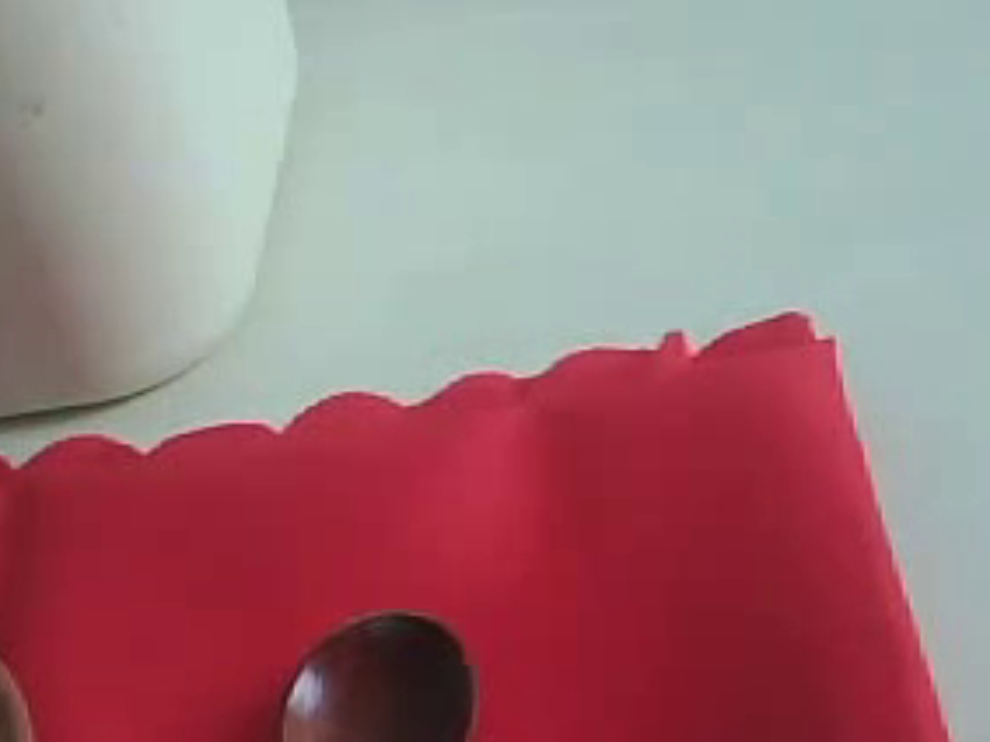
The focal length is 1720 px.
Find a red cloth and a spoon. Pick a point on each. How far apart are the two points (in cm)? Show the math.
Red cloth: pixel (645, 533), depth ≈ 38.3 cm
Spoon: pixel (383, 698), depth ≈ 35.7 cm
Gap across the image ≈ 6.7 cm
Depth gap = 38.3 - 35.7 = 2.6 cm
Distance = √(gap across the image² + depth gap²) = √(6.7² + 2.6²) = 7.2 cm
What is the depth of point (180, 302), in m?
0.481
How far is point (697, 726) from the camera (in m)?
0.337
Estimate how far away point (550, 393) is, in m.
0.436
